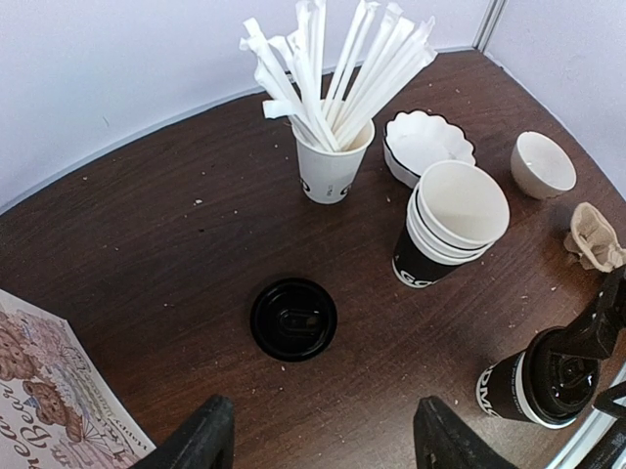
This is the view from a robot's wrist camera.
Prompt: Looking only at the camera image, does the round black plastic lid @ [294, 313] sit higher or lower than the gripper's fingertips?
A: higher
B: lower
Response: A

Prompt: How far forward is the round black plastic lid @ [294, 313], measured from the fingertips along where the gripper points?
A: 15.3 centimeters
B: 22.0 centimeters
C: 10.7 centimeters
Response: B

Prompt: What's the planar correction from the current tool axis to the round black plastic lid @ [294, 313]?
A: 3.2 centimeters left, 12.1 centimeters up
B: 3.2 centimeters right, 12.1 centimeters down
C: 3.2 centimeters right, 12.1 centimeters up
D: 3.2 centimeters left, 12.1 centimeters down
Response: D

